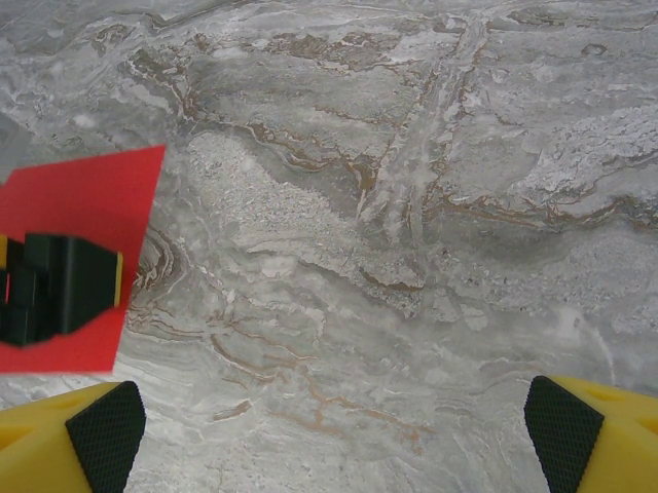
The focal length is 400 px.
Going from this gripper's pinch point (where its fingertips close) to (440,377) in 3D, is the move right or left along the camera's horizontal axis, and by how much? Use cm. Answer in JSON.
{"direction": "right", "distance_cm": 5.8}

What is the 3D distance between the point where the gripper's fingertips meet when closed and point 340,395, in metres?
0.138

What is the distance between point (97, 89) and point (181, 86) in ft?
0.342

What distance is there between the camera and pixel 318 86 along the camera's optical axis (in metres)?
0.326

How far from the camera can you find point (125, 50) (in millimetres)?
419

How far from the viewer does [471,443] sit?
0.197m

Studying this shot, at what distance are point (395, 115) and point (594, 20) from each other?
0.511 ft

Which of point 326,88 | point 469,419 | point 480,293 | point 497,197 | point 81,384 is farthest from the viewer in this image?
point 326,88

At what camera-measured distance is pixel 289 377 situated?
234mm

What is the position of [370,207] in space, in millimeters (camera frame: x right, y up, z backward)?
(27, 26, -267)

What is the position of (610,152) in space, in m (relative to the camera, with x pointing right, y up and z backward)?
(0.169, 0.057, -0.241)

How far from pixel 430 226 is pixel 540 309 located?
7.8 centimetres

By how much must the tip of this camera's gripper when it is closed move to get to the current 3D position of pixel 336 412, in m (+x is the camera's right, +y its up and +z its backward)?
(0.002, -0.055, -0.126)

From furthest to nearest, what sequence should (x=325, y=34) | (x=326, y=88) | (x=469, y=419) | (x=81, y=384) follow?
1. (x=325, y=34)
2. (x=326, y=88)
3. (x=81, y=384)
4. (x=469, y=419)

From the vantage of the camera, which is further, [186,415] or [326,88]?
[326,88]

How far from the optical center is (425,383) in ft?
0.702

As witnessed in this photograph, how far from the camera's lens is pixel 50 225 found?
33.8 centimetres

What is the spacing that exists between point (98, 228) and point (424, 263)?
0.847 feet

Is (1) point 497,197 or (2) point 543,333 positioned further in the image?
(1) point 497,197

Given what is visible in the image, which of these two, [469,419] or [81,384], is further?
[81,384]

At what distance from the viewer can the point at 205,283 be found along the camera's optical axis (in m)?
0.275

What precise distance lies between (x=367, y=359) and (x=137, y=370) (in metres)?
0.152

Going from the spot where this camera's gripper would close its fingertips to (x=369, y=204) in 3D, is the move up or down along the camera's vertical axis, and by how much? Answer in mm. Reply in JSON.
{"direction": "up", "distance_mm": 64}

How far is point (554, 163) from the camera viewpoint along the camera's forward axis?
247 mm

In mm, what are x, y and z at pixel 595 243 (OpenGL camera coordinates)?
(147, 2, -221)

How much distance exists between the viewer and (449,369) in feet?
0.702

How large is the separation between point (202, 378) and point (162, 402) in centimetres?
2.9
